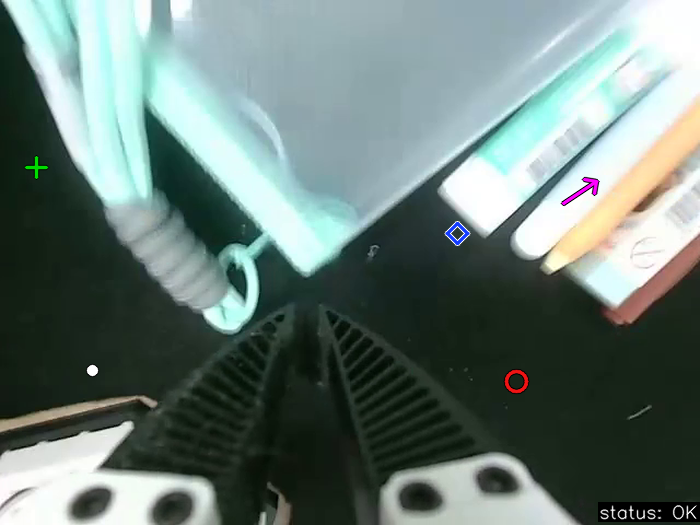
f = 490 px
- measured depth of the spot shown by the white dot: 175 millimeters
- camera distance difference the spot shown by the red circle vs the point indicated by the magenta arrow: 33 millimeters
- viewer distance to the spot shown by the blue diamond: 159 millimeters
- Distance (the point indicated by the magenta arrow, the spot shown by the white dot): 177 millimeters
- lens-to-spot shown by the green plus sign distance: 154 millimeters
